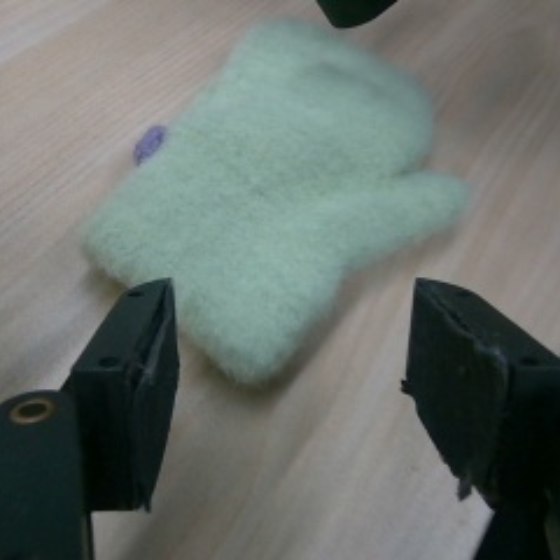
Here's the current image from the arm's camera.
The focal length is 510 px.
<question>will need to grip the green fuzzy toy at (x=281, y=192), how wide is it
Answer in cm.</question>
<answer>approximately 6.4 centimeters</answer>
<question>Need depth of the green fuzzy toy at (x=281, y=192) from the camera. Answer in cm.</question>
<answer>approximately 13.1 centimeters</answer>
